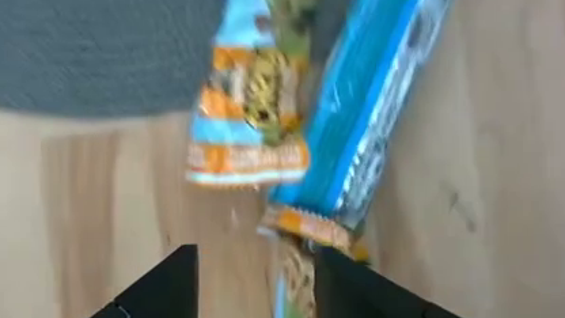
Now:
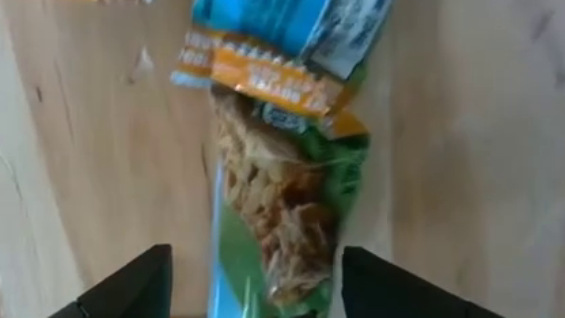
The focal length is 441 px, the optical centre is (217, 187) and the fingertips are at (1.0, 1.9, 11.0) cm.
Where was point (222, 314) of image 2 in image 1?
out of view
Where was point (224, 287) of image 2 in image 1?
out of view
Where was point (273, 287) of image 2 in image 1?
out of view
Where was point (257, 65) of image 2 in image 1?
[307, 219]
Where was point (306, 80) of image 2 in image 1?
[334, 228]
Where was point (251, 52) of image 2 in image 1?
[305, 211]
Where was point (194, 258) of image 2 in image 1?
out of view
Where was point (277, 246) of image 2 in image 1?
out of view
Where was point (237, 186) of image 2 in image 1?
[295, 289]
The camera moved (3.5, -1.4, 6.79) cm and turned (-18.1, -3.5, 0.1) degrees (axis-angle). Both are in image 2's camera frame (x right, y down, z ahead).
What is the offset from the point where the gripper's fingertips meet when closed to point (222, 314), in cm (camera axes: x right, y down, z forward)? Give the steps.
Same point in image 1: out of view, so can't triangulate
Estimated depth ≈ 11.3 cm
Right of the camera = (x − centre x) × depth ÷ focal length = (222 − 217) × 11.3 ÷ 441 = 0.1 cm
Down from the camera = (y − centre y) × depth ÷ focal length = (314 − 187) × 11.3 ÷ 441 = 3.3 cm
Offset = (right, down, depth) − fingertips = (0.1, 3.3, 11.3) − (1.0, 1.9, 11.0) = (-0.9, 1.4, 0.3) cm
Between the fingers? maybe
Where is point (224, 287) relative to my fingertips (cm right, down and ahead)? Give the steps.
Same point in image 1: out of view, so can't triangulate
Estimated depth ≈ 11.0 cm
Right of the camera = (x − centre x) × depth ÷ focal length = (224 − 217) × 11.0 ÷ 441 = 0.2 cm
Down from the camera = (y − centre y) × depth ÷ focal length = (287 − 187) × 11.0 ÷ 441 = 2.5 cm
Offset = (right, down, depth) − fingertips = (0.2, 2.5, 11.0) − (1.0, 1.9, 11.0) = (-0.8, 0.6, 0.0) cm
Between the fingers? yes
